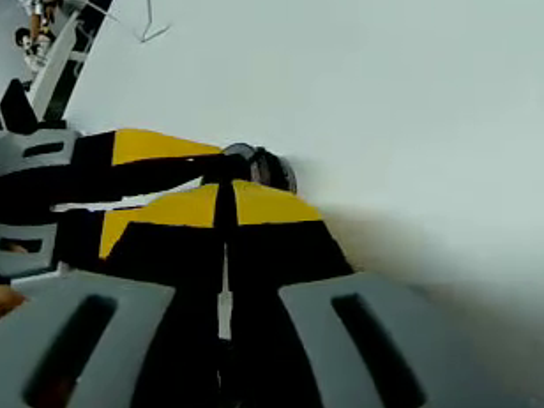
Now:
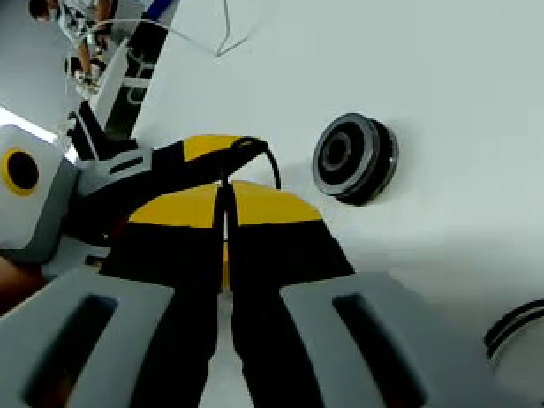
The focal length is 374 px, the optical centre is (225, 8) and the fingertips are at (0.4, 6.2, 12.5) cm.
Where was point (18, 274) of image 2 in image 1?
out of view
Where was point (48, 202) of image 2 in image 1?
out of view
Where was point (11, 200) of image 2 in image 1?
out of view
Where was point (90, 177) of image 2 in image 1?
[1, 157]
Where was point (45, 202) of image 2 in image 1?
out of view
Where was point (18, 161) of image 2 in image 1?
out of view
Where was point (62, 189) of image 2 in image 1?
out of view
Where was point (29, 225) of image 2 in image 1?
out of view
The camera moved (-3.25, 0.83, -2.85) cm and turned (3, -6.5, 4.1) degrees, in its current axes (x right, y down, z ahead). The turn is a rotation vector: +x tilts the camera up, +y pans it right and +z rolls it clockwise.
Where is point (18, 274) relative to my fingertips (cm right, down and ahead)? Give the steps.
In image 1: out of view, so can't triangulate
Depth by eye ≈ 16.4 cm
Right of the camera ≈ -13.1 cm
Down from the camera ≈ 16.8 cm
From the fingertips = (right, down, depth) − fingertips = (-13.1, 16.8, 16.4) − (0.4, 6.2, 12.5) = (-13.5, 10.6, 3.9) cm
Would the fingertips close on that exact spot? no
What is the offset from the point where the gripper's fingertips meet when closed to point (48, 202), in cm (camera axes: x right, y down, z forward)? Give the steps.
In image 1: out of view, so can't triangulate
Depth by eye ≈ 17.3 cm
Right of the camera ≈ -10.0 cm
Down from the camera ≈ 10.9 cm
From the fingertips = (right, down, depth) − fingertips = (-10.0, 10.9, 17.3) − (0.4, 6.2, 12.5) = (-10.4, 4.7, 4.8) cm
Would the fingertips close on that exact spot? no
